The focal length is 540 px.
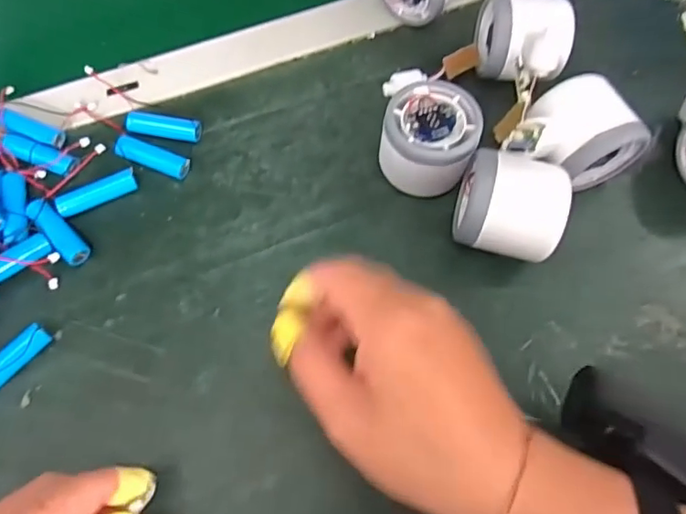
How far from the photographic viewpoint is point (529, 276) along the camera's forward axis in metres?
0.345

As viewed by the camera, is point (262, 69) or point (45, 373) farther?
point (262, 69)

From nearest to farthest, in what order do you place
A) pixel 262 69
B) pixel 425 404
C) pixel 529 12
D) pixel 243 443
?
1. pixel 425 404
2. pixel 243 443
3. pixel 529 12
4. pixel 262 69

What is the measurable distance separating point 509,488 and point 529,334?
5.03 inches

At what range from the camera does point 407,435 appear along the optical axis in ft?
0.752

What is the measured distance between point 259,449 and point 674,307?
258mm

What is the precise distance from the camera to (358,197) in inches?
14.26

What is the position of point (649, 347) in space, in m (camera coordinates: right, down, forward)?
(0.174, 0.049, 0.328)

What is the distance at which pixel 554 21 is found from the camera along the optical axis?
353 mm

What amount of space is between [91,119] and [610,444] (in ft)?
1.197

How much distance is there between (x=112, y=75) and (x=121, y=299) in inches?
6.74

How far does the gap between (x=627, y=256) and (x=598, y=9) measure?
0.713 ft

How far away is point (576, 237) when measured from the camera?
0.356m

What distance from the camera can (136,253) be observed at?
341mm

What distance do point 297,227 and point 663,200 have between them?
0.804 feet

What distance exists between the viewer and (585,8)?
430mm

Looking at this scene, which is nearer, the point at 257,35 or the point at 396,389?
the point at 396,389

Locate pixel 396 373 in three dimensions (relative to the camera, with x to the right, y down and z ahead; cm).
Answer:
(2.1, 4.6, 22.9)

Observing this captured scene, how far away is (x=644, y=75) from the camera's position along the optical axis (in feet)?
1.332

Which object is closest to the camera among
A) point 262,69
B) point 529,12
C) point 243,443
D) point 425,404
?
point 425,404

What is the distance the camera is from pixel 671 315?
1.118ft

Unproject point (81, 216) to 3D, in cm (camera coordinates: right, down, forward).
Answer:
(-17.0, -2.7, 34.5)

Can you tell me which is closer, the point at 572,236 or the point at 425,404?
the point at 425,404
